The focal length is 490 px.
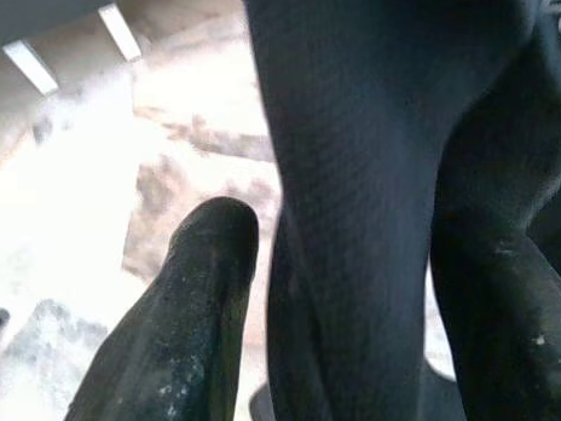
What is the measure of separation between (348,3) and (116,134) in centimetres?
100.3

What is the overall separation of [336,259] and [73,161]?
3.326ft

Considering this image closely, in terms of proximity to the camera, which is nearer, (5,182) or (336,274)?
(336,274)

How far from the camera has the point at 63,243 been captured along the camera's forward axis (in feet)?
2.98

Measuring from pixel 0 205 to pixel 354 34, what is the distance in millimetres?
1054

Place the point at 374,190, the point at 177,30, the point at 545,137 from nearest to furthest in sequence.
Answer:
the point at 374,190, the point at 545,137, the point at 177,30

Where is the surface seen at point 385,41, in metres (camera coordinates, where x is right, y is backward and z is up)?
(0.014, -0.062, 0.022)

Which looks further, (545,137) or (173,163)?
(173,163)

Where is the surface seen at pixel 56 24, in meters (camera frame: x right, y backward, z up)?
(-0.379, -0.842, 0.315)

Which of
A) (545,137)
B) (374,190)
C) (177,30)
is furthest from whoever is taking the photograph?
(177,30)

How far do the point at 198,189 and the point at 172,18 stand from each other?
449mm

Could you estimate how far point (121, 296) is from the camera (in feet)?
2.78

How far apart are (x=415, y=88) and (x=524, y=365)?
3.9 cm

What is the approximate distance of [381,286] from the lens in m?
0.06

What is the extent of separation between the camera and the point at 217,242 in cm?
7.8

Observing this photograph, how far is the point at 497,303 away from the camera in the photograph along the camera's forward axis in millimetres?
66

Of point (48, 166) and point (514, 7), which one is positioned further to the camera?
point (48, 166)

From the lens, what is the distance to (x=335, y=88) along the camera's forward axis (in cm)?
6.0

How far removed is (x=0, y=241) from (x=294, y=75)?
1014 mm

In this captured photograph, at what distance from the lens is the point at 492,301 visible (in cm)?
6.7

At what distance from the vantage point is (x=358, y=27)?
60 millimetres

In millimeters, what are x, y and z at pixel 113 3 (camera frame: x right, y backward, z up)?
(-287, -851, 357)

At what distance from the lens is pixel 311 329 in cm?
6.5
